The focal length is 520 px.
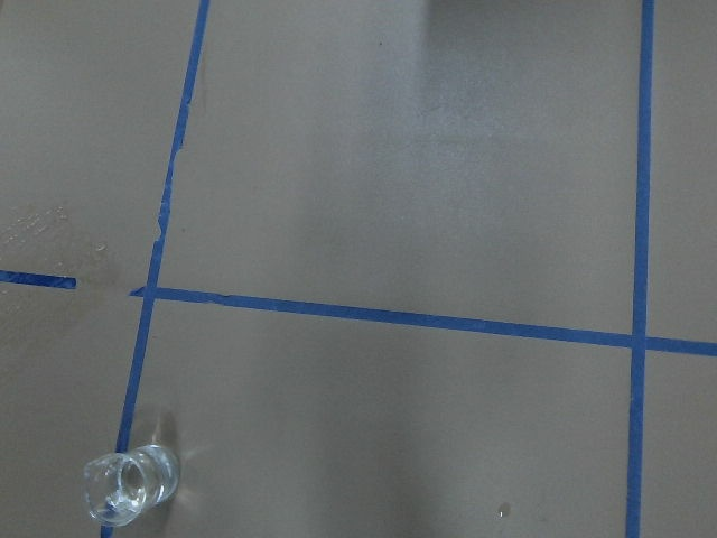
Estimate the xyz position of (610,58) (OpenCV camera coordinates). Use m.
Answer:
(0.212, -0.176, 0.437)

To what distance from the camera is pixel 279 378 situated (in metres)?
0.423

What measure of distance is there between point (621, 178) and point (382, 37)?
0.781ft

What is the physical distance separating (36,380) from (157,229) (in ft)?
0.544

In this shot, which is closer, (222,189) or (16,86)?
(222,189)

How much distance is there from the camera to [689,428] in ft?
1.254

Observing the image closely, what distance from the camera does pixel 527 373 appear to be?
40.2 centimetres

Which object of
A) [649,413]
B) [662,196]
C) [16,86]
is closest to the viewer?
[649,413]

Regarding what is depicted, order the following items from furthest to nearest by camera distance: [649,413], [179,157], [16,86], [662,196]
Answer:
[16,86] → [179,157] → [662,196] → [649,413]

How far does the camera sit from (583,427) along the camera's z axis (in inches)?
15.38

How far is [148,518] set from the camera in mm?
417

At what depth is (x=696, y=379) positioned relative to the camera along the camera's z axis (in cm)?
38.7

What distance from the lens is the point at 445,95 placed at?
1.471ft

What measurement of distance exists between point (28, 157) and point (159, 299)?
0.639 ft

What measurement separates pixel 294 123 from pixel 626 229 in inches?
11.48

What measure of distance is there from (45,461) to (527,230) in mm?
444

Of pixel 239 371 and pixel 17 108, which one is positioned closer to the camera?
pixel 239 371

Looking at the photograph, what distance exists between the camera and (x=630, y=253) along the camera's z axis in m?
0.408

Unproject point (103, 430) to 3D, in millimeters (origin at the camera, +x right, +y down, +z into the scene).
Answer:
(-214, 137, 432)

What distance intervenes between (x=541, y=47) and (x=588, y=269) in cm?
19.6

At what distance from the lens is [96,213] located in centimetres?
46.7

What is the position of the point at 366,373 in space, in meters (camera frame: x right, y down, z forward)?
(0.006, 0.085, 0.415)
